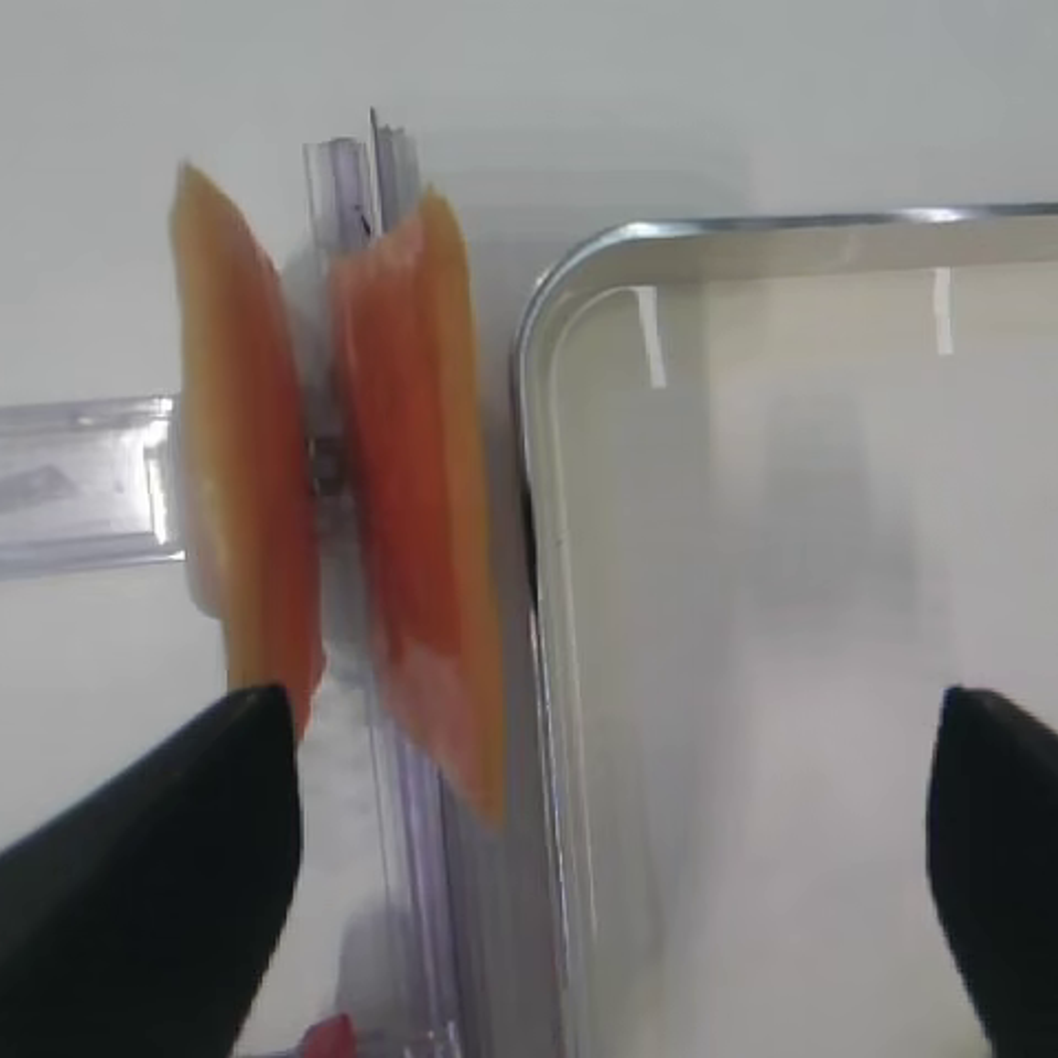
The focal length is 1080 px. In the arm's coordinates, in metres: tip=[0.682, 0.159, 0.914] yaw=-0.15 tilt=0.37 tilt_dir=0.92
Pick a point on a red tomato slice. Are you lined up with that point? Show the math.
Red tomato slice: pixel (406, 336)
Going straight down, the gripper lands at: (507, 577)
Error right in the picture: about -0.022 m
Error up in the picture: about 0.047 m
Picture right, in the arm's axes = (cos(yaw), sin(yaw)) = (cos(-0.15), sin(-0.15)) = (0.989, -0.149)
Picture up, in the arm's axes = (-sin(yaw), cos(yaw)) = (0.149, 0.989)
Move = error right * picture right + error up * picture up = -0.022 * (0.989, -0.149) + 0.047 * (0.149, 0.989) = (-0.015, 0.050) m
New position = tip + move = (0.682, 0.159) + (-0.015, 0.050) = (0.667, 0.209) m
Distance to move = sqrt((-0.015)^2 + 0.050^2) = 0.052 m
Lined up (within 0.02 m)? 0.052 >= 0.02, so no
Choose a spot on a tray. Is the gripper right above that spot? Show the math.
Tray: pixel (856, 463)
Going straight down, the gripper lands at: (507, 577)
Error right in the picture: about 0.085 m
Error up in the picture: about 0.024 m
Picture right, in the arm's axes = (cos(yaw), sin(yaw)) = (cos(-0.15), sin(-0.15)) = (0.989, -0.149)
Picture up, in the arm's axes = (-sin(yaw), cos(yaw)) = (0.149, 0.989)
Move = error right * picture right + error up * picture up = 0.085 * (0.989, -0.149) + 0.024 * (0.149, 0.989) = (0.088, 0.011) m
New position = tip + move = (0.682, 0.159) + (0.088, 0.011) = (0.770, 0.170) m
Distance to move = sqrt(0.088^2 + 0.011^2) = 0.089 m
Lined up (within 0.02 m)? 0.089 >= 0.02, so no
